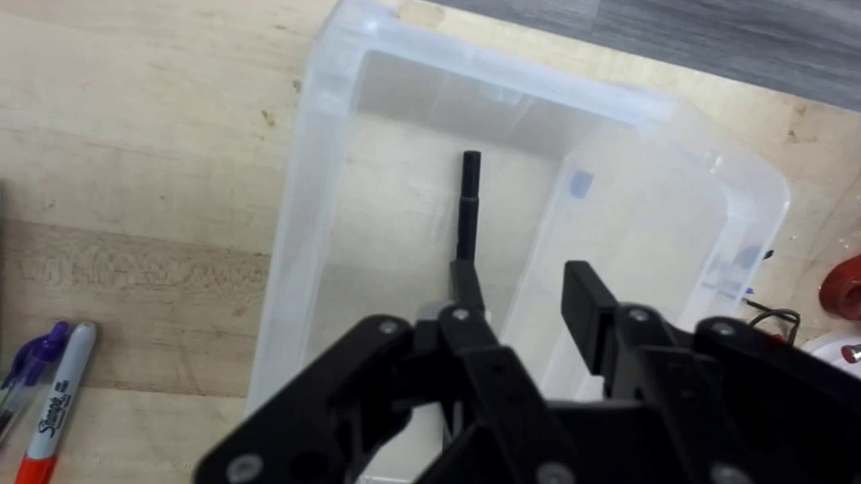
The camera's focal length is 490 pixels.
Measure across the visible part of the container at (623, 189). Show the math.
Physical size ≈ 14.4 cm
Edges: (283, 202), (747, 285)
Apparent size = √((747 − 283)² + (285 − 202)²) = 471 px
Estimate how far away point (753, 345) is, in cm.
11.3
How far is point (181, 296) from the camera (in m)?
0.260
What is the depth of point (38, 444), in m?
0.264
